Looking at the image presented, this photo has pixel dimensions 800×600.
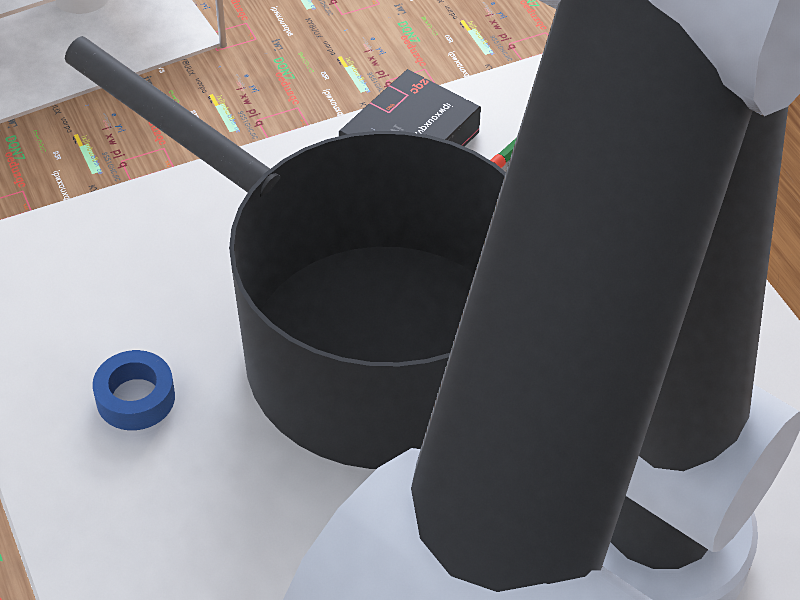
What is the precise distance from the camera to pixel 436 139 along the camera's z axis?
3.422 ft

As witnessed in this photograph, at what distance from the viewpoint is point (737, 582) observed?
3.037ft

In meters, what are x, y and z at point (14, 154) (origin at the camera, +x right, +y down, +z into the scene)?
(-0.541, -0.204, 2.177)

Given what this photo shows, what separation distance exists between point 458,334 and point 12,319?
638 mm

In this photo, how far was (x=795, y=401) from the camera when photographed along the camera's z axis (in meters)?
1.051

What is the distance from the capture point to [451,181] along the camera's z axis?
1.065 meters

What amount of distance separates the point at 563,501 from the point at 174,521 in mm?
528

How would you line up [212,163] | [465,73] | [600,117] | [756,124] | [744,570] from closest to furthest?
[600,117]
[756,124]
[744,570]
[212,163]
[465,73]

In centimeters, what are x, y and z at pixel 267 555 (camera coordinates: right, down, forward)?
(-8.3, 16.0, 96.9)

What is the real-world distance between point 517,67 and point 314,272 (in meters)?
0.275

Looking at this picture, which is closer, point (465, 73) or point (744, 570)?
point (744, 570)

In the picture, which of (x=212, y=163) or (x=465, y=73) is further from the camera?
(x=465, y=73)

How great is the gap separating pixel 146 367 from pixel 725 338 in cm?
46.6

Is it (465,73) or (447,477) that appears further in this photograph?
(465,73)

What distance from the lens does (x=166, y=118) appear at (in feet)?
3.398

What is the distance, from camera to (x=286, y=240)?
1080mm

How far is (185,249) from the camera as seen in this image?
44.48 inches

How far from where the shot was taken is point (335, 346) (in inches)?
42.12

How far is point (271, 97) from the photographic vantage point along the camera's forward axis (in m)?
2.259

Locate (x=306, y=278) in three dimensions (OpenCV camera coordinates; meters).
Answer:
(-0.067, -0.015, 1.109)

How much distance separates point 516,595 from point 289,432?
0.530m

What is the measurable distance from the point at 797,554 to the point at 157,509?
0.406 meters

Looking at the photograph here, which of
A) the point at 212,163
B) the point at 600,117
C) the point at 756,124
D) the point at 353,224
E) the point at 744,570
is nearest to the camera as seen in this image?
the point at 600,117
